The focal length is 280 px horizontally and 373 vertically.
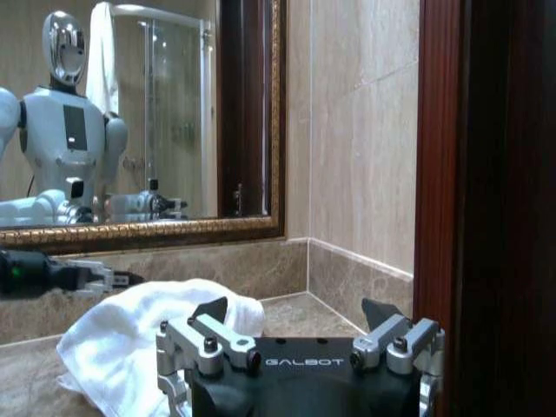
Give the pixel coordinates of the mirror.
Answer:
(139, 112)

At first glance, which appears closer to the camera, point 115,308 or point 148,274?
point 115,308

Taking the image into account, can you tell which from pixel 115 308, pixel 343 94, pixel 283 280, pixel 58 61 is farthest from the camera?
pixel 58 61

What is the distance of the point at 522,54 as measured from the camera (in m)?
0.416

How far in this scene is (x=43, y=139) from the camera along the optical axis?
101.3 cm

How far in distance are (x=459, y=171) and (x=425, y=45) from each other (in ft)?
0.518

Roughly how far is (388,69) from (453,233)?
266 millimetres

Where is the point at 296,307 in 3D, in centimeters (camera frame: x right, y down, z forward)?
(3.6, 17.5, 69.6)

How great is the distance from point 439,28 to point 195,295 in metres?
0.493

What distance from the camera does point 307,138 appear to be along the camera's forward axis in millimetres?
795

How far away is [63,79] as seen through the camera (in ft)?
3.528

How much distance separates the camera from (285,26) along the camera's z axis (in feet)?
2.392

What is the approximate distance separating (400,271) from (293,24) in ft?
1.858

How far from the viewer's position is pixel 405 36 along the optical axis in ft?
1.644

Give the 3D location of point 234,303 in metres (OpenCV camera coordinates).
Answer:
(-0.080, 0.113, 0.467)

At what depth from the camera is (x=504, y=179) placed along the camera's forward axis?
429 millimetres

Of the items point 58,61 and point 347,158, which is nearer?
point 347,158

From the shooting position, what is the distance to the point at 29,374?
16.84 inches
